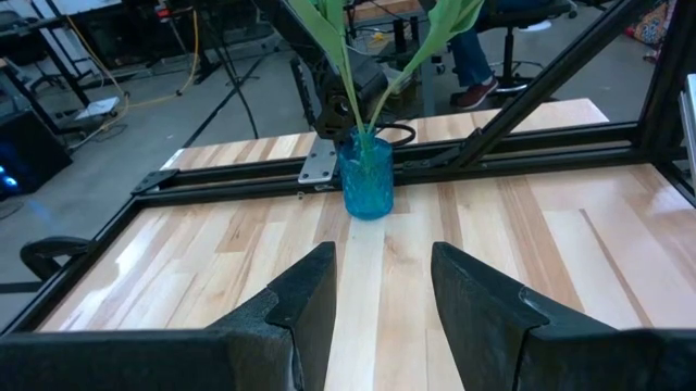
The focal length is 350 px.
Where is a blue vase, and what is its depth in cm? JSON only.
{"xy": [367, 180], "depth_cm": 41.5}
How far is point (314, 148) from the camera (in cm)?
56.5
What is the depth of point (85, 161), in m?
3.022
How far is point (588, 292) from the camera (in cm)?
31.0
